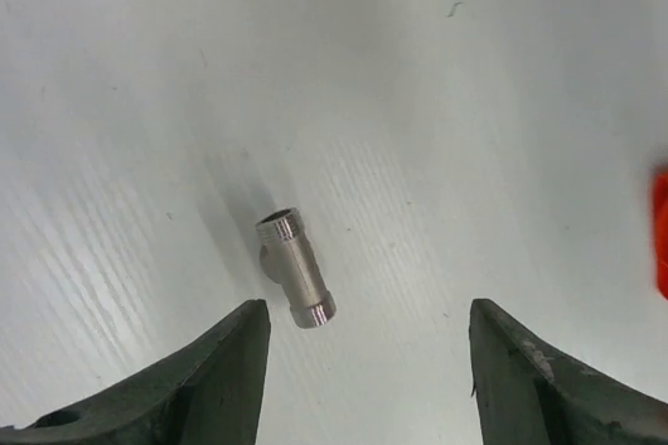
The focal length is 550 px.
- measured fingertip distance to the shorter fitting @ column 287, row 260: 9.2 cm
